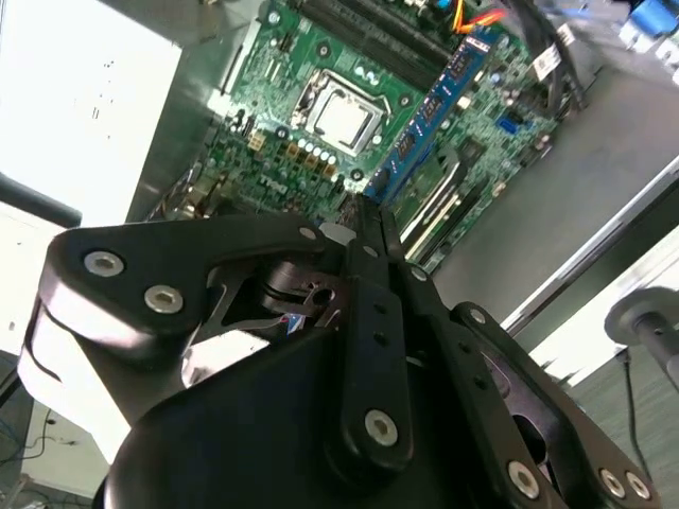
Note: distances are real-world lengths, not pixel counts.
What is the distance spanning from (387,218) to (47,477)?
269.9 cm

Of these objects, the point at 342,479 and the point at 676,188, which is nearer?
the point at 342,479

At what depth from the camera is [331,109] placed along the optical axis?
1.121 feet

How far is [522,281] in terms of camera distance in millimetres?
284

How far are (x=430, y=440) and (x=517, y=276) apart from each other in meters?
0.243

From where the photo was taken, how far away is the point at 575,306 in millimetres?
248

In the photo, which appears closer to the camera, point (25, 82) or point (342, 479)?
point (342, 479)

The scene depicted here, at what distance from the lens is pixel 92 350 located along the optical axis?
72mm

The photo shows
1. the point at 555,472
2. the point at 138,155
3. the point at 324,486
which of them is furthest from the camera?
the point at 138,155

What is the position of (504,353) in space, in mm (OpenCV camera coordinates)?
(44, 27, 112)

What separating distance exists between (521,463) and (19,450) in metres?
2.672

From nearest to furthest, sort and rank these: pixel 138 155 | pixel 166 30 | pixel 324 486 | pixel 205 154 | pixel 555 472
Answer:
pixel 324 486 → pixel 555 472 → pixel 166 30 → pixel 138 155 → pixel 205 154

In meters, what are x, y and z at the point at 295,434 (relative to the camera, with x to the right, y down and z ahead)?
(-0.007, 0.029, 0.066)

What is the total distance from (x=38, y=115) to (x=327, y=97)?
198 mm

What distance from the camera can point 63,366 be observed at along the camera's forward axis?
78mm

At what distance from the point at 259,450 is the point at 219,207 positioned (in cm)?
29.6

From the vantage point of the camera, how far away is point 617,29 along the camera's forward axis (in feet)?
0.643

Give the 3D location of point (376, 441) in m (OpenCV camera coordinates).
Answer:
(0.006, 0.029, 0.063)

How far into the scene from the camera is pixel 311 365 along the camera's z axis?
0.264ft

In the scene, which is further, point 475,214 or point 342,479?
point 475,214

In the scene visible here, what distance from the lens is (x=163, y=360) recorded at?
7.3cm

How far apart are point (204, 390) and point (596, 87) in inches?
14.70

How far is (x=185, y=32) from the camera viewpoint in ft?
0.712
